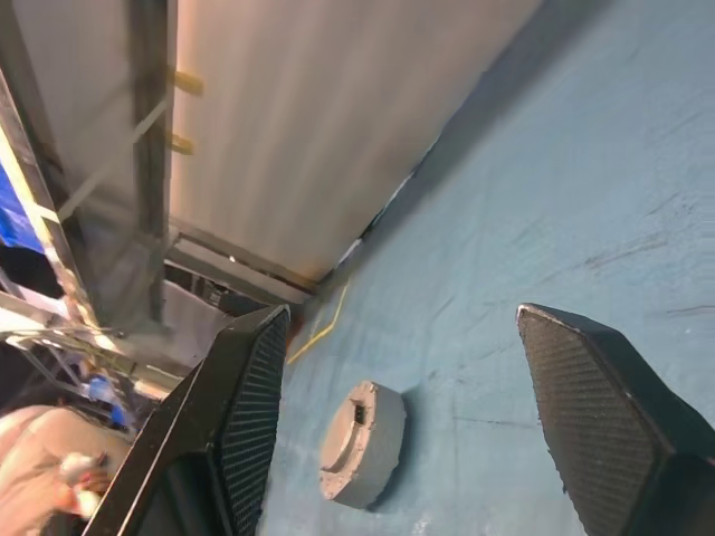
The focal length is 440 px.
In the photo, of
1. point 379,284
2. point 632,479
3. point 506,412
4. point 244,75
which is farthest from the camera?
point 244,75

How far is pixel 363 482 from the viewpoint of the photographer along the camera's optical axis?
1.038 ft

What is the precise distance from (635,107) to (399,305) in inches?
11.64

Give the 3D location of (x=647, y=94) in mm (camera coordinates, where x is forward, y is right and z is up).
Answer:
(246, 166, 98)

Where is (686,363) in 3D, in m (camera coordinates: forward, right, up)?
(0.160, 0.122, -0.035)

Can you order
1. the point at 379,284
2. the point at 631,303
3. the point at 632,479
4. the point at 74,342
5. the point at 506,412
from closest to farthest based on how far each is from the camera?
1. the point at 632,479
2. the point at 631,303
3. the point at 506,412
4. the point at 379,284
5. the point at 74,342

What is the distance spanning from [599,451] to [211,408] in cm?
6.3

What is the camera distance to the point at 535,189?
1.045 ft

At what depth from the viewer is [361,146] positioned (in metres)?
0.799

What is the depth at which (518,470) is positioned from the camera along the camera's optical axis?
0.699ft

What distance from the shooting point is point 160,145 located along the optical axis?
29.28 inches

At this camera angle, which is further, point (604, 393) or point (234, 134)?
point (234, 134)

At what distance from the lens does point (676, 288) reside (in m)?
0.177

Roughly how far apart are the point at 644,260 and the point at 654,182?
0.044 m

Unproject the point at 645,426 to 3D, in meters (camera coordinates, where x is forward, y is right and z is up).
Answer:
(0.062, 0.042, -0.023)

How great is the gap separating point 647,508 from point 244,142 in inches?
34.79

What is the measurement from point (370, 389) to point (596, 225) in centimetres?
20.0

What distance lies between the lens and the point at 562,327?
84 mm

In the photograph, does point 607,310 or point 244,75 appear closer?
point 607,310

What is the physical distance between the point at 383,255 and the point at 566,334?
592 millimetres

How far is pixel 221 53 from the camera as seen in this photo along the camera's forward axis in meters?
0.725

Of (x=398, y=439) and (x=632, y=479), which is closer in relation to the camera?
(x=632, y=479)

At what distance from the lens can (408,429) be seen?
337 mm
